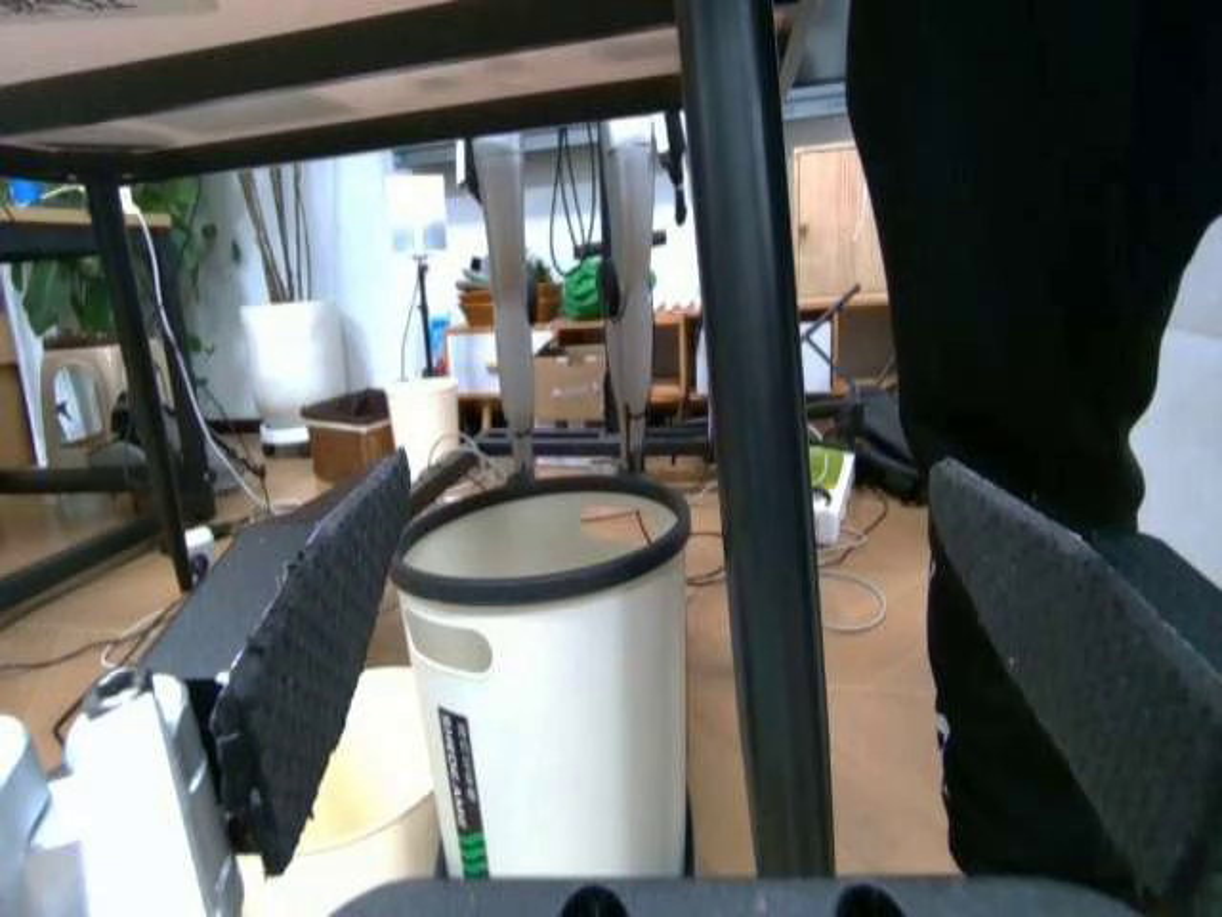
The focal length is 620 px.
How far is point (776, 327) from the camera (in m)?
0.299
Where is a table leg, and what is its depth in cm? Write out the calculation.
Position in the image: (745, 480)
Edges: (716, 441), (803, 433)
Span in the image = sqrt((803 - 716)^2 + (441 - 433)^2) = 87 px
Actual span: about 4.4 cm
Distance from the camera = focal length * actual span / span in the image = 620 * 4.4 / 87 = 31.4 cm
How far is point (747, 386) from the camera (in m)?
0.301
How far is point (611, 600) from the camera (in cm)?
37.9
